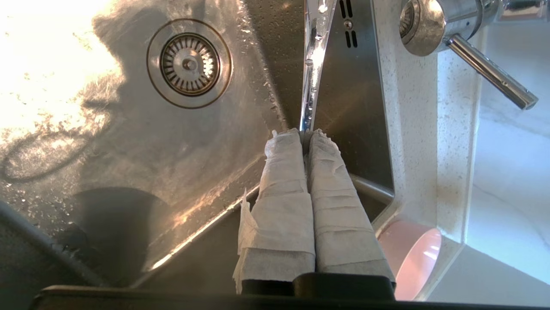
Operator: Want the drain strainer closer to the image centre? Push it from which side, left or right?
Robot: left
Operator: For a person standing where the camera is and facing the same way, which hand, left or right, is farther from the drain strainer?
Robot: right
